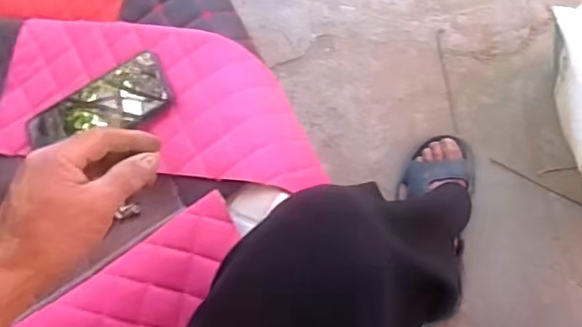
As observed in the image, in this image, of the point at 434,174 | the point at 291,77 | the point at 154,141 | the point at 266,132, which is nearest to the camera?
the point at 154,141

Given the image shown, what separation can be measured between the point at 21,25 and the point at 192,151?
0.288 metres

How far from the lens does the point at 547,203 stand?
0.788 meters

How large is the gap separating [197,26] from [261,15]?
39.5 cm

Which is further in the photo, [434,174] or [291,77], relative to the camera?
[291,77]

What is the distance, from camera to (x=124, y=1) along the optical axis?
67.3 cm

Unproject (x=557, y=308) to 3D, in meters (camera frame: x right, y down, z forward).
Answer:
(0.394, 0.217, 0.756)

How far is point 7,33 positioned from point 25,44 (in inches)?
1.31

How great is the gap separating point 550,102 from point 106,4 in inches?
26.12

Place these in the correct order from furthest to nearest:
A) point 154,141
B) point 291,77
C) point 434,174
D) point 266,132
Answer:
point 291,77 → point 434,174 → point 266,132 → point 154,141

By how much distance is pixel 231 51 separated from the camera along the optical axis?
615 mm

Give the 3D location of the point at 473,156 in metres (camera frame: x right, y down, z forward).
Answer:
(0.294, -0.009, 0.830)

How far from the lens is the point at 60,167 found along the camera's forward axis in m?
0.428

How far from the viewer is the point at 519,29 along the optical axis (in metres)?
0.886

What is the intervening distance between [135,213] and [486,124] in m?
0.537

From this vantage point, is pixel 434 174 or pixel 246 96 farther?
pixel 434 174

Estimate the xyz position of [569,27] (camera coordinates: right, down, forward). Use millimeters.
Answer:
(413, -202, 719)

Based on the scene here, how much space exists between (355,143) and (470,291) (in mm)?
296

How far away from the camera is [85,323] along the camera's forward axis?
568 mm

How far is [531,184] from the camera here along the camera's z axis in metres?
0.811

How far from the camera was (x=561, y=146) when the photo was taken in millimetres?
798

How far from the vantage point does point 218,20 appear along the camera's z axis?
638 millimetres
